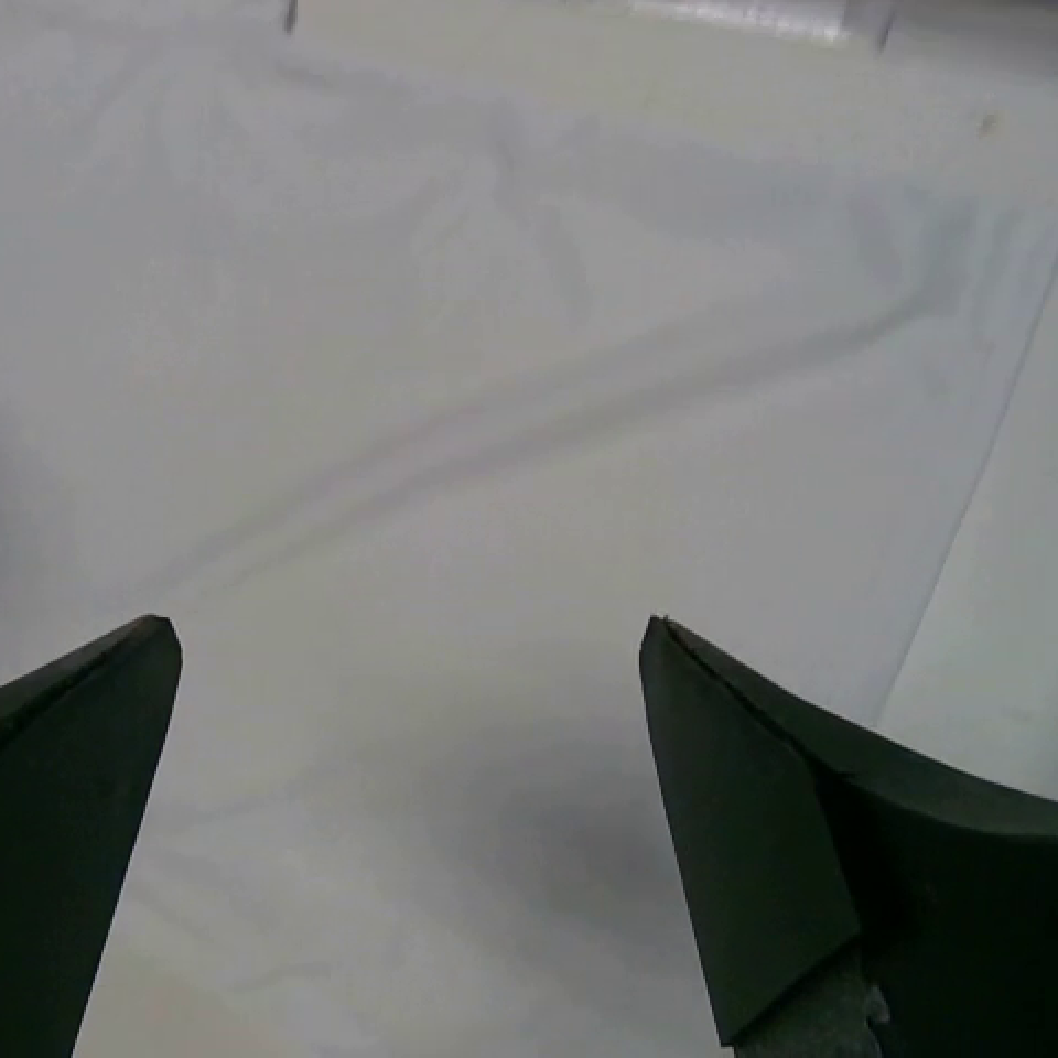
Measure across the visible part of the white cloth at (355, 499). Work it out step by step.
Real size ~ 41.6 cm
Edge pixels: (196, 980), (489, 95)
Size in pixels = sqrt((489 - 196)**2 + (980 - 95)**2) = 932 px
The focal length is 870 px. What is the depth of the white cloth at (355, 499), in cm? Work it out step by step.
Distance from the camera = focal length * real size / size in pixels = 870 * 41.6 / 932 = 38.8 cm
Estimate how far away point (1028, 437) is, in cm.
30.9
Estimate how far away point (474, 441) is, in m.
0.367
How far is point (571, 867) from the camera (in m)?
0.343
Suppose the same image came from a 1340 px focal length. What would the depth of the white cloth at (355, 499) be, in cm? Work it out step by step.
Distance from the camera = focal length * real size / size in pixels = 1340 * 41.6 / 932 = 59.8 cm
